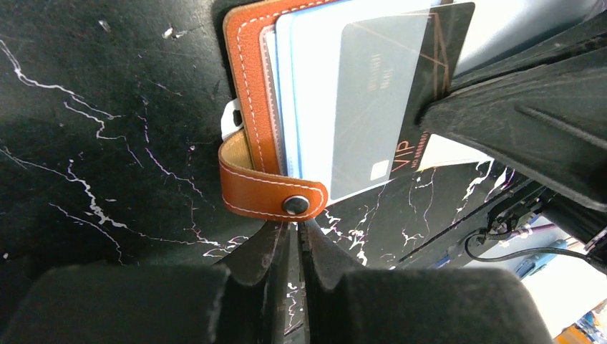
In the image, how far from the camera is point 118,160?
3.92 inches

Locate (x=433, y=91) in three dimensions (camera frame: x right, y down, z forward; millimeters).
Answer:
(58, -36, 132)

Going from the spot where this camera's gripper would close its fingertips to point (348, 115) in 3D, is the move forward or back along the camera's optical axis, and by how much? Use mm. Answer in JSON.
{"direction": "back", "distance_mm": 28}

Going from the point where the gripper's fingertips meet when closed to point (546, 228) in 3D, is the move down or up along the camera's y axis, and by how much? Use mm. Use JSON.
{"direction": "down", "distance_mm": 56}

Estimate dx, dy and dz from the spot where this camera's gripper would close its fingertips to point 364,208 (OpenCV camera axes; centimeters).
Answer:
(4.3, 0.3, 4.1)

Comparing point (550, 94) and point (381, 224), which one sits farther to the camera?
point (381, 224)

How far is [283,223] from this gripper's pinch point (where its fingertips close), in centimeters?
3.1

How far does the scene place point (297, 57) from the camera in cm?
9.7

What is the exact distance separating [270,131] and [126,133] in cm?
4.7

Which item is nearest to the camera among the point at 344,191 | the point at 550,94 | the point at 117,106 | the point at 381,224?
the point at 117,106

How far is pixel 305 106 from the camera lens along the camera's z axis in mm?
109

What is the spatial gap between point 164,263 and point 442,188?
0.190 meters

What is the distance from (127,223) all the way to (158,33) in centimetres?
7.0

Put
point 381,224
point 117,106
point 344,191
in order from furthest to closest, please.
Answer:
point 381,224
point 344,191
point 117,106

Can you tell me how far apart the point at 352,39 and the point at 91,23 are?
2.91 inches

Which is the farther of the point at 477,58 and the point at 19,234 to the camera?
the point at 477,58

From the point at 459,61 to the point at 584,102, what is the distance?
0.045m

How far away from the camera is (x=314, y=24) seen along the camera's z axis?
9.4cm

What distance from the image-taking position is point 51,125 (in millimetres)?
84

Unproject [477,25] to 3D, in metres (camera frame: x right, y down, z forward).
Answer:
(0.071, -0.060, 0.122)

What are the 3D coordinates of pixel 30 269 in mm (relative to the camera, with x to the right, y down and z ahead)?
(-93, 33, 107)

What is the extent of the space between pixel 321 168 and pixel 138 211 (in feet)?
0.242

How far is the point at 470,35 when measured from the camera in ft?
0.400

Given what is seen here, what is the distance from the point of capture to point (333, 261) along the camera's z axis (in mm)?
83

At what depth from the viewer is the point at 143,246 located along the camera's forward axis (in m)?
0.127

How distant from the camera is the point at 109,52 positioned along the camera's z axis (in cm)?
8.0

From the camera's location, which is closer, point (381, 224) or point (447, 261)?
point (381, 224)
